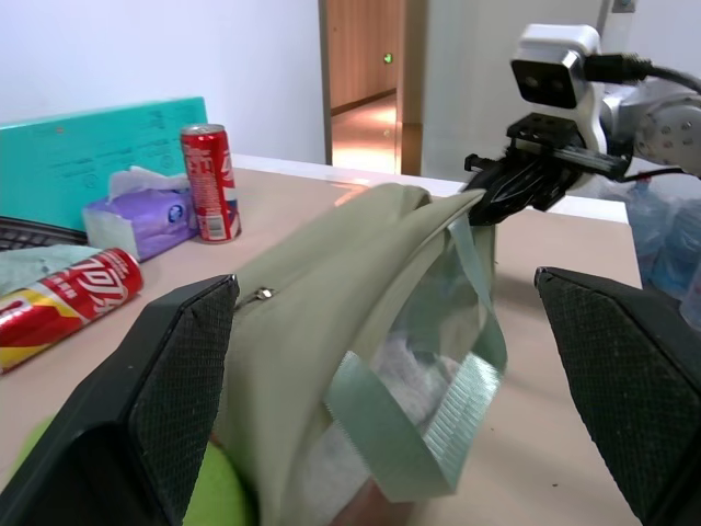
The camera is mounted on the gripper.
**Question:** Would you say point x=670, y=469 sits under 1.1 in away from the camera?
**Answer:** Nope

**Question:** Would you say point x=376, y=380 sits under 4 in away from the camera?
**Answer:** Nope

**Question:** Would you say point x=162, y=387 sits under 5 in away from the camera?
**Answer:** Yep

